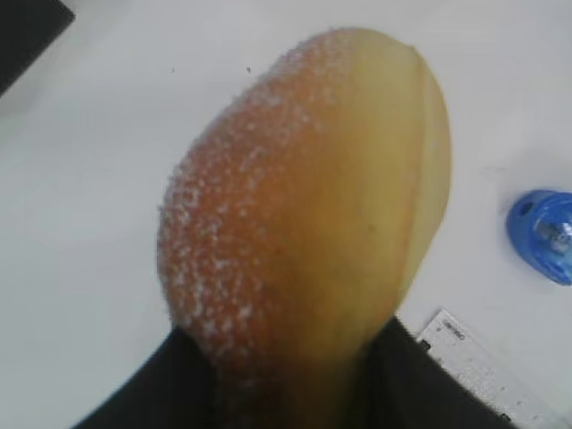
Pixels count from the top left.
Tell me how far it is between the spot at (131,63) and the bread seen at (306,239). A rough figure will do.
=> 179mm
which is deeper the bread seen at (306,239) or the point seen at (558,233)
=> The point seen at (558,233)
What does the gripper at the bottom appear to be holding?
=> A golden-brown bread roll
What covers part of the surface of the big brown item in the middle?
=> A white, powdery speckling
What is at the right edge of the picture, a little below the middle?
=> It is a small, shiny, round blue object, partly cut off by the edge.
